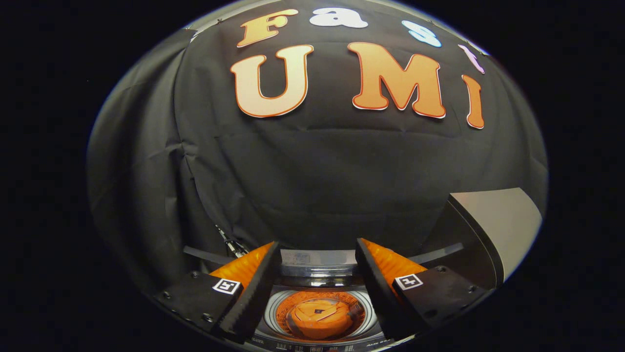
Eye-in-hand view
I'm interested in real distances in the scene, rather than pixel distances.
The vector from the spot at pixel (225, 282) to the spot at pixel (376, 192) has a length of 56.1 centimeters.
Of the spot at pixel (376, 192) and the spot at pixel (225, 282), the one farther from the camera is the spot at pixel (376, 192).
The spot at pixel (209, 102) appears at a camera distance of 46.2 centimeters.
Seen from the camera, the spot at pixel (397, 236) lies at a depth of 64.6 centimeters.
